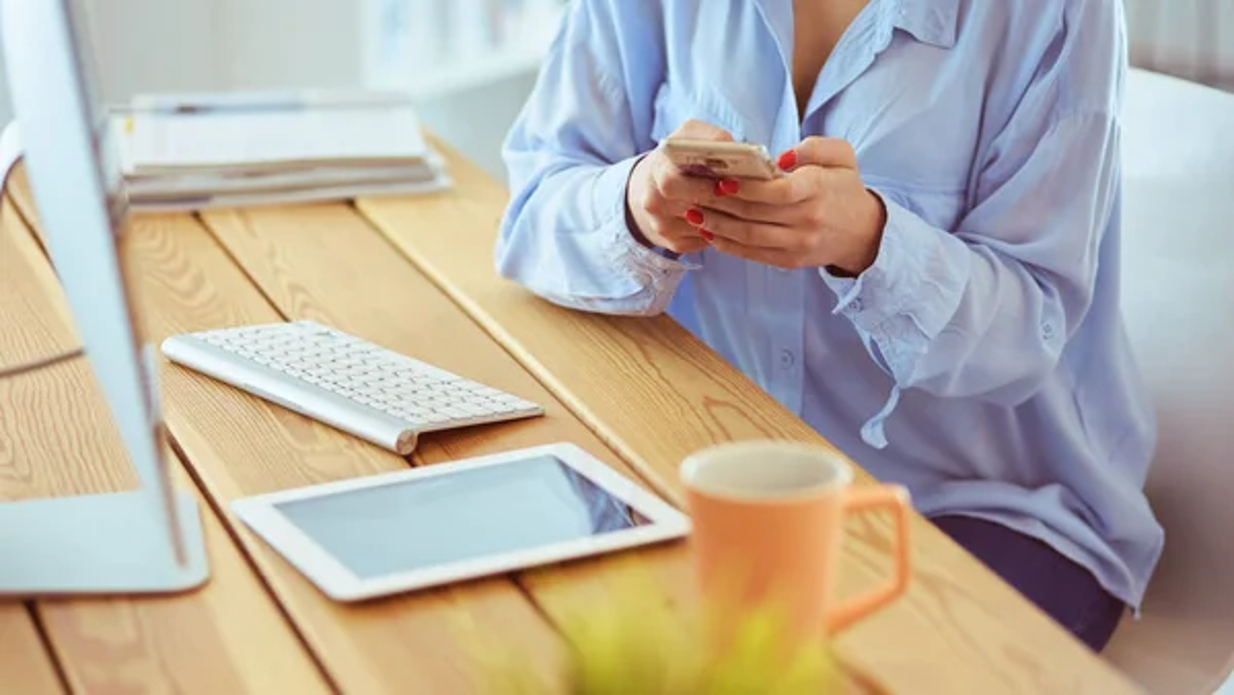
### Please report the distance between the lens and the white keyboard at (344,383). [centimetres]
175.7 centimetres

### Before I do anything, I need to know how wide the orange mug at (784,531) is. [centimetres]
12.5 centimetres

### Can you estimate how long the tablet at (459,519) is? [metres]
0.255 metres

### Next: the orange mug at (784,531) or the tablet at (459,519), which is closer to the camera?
the orange mug

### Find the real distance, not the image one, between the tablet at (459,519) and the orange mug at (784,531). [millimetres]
319 millimetres

